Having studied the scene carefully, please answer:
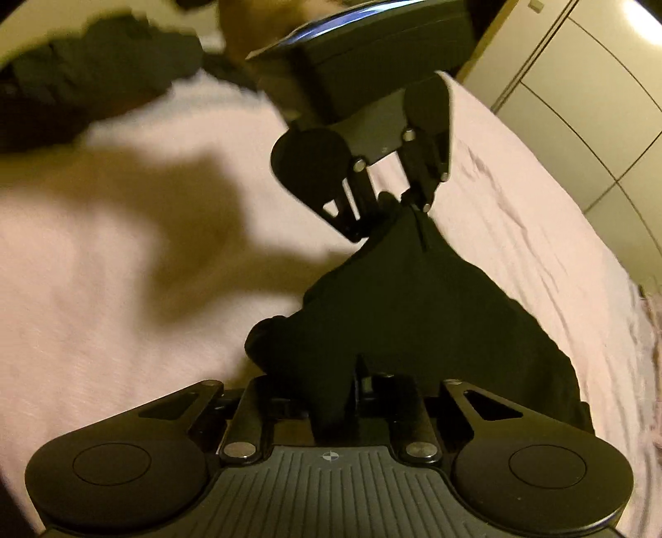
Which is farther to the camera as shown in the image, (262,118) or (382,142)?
(262,118)

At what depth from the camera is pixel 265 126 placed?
0.380 metres

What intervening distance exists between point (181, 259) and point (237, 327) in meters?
0.077

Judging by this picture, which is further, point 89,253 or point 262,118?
point 262,118

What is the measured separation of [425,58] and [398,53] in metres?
0.012

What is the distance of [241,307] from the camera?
0.766ft

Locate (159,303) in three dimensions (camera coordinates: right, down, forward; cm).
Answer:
(-13.4, 1.3, 20.9)

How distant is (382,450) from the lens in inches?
2.27

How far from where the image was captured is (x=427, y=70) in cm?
8.3

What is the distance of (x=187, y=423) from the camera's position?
0.204 ft

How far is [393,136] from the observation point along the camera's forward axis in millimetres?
176

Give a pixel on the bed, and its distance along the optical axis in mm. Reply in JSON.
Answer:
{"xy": [104, 290], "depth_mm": 194}

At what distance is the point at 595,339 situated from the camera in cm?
43.6

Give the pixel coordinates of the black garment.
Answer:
[414, 315]

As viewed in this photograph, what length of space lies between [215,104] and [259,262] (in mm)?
296

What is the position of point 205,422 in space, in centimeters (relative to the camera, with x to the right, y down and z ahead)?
(-3.3, 3.5, 6.9)

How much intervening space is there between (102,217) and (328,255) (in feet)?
0.737

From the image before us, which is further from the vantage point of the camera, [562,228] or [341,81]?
[562,228]

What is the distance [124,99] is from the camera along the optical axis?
28.8cm
